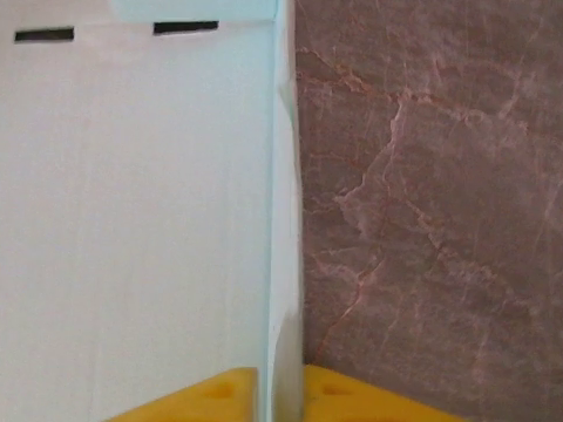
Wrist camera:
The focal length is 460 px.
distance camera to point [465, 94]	14.9 centimetres
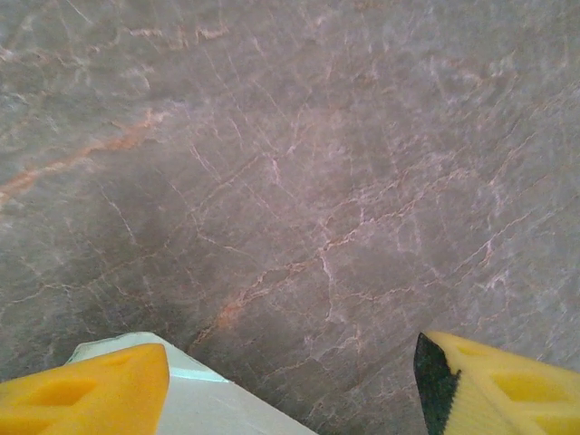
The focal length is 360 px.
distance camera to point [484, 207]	25.7 centimetres
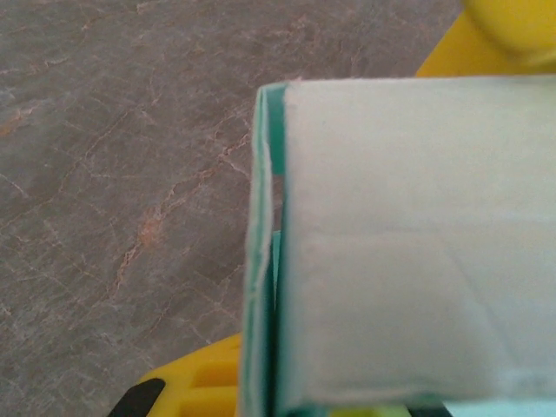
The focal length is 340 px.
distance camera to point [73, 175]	17.5 centimetres
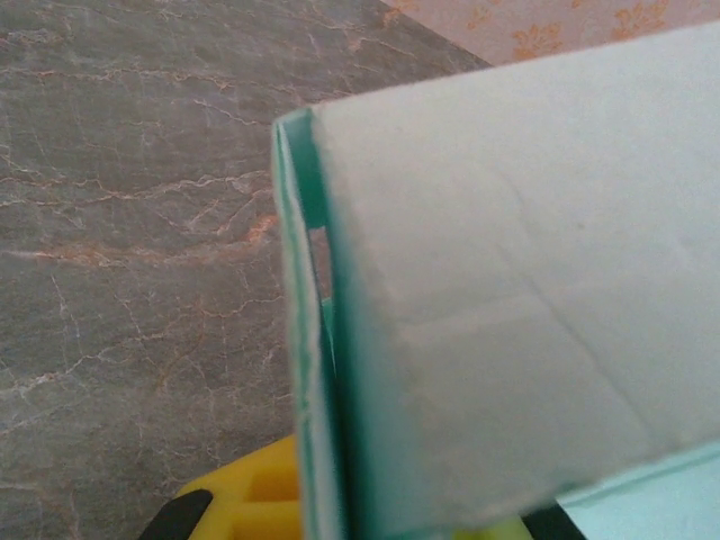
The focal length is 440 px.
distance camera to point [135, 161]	20.6 centimetres
